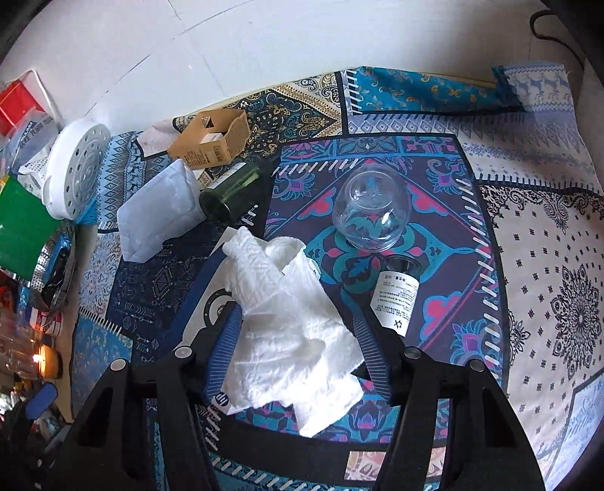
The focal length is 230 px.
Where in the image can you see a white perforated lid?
[75, 170]

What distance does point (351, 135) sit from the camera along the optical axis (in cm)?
22.5

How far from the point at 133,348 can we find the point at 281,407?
0.17m

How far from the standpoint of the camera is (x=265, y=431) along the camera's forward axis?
0.13 meters

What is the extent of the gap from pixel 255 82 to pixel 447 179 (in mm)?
254

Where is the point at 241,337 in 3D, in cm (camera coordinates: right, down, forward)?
(-2.7, 4.4, 10.9)

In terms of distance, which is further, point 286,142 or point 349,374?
point 286,142

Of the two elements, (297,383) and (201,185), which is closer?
(297,383)

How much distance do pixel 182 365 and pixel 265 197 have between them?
0.18 m

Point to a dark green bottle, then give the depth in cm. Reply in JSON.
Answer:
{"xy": [230, 193], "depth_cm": 17.2}

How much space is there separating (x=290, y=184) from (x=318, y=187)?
0.03m

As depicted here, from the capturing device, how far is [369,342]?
0.09 meters

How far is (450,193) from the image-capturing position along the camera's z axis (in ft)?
0.54

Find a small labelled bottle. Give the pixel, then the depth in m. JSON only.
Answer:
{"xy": [396, 298], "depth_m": 0.120}

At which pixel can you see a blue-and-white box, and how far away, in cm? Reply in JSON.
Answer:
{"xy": [205, 313], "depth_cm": 14.3}

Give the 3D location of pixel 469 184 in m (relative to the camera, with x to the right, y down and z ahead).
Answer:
(0.156, -0.058, 0.160)

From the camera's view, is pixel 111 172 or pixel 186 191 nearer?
pixel 186 191

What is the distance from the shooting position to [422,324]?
0.13 metres

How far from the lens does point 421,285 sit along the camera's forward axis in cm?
14.2

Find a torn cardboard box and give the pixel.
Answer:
(208, 140)

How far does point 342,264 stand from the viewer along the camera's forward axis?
16.6cm

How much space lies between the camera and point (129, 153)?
305 millimetres

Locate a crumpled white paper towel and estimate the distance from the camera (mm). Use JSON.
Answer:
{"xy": [291, 320], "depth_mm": 109}
